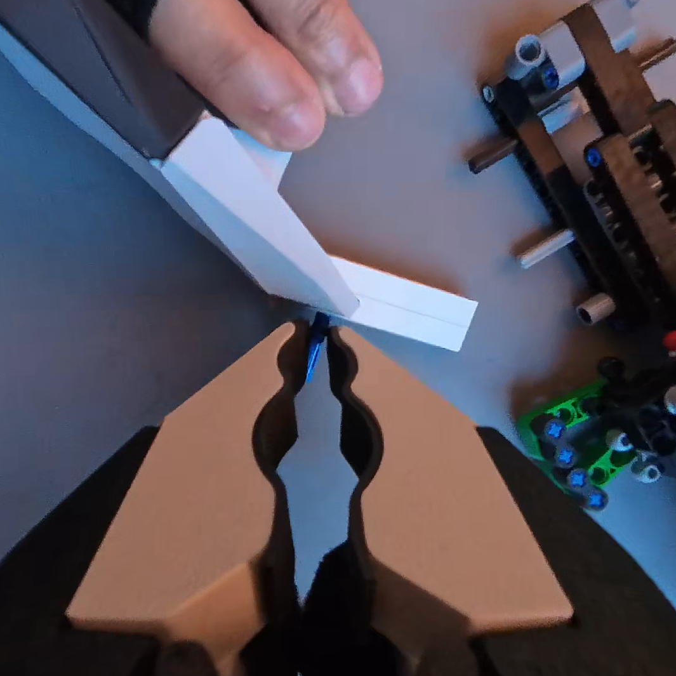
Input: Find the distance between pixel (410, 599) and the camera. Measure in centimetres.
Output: 6.4 centimeters.
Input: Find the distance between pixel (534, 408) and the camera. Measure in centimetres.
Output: 16.4 centimeters.
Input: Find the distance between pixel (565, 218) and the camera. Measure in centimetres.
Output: 15.9 centimeters.
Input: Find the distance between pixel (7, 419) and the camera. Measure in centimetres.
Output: 15.9 centimeters.
